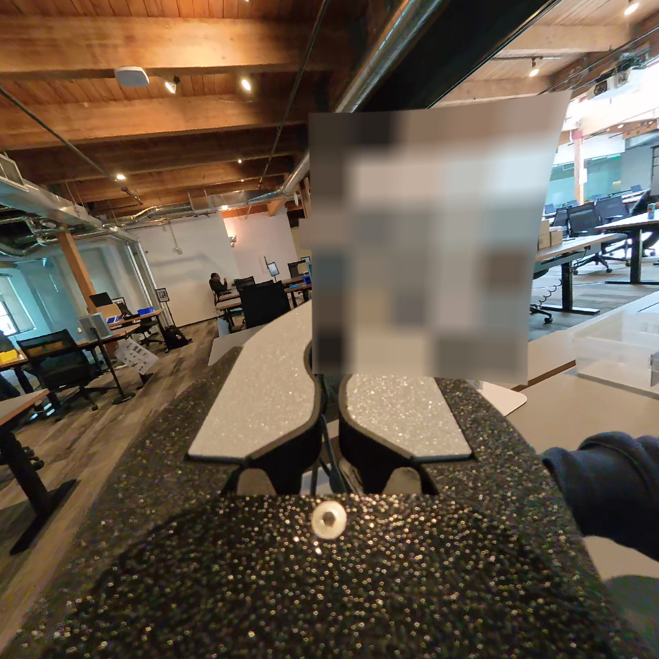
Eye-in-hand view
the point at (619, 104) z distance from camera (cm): 486.0
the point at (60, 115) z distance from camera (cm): 332.4
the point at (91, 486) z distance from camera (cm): 202.4
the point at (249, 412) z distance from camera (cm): 7.3
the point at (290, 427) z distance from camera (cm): 6.9
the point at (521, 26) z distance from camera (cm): 191.0
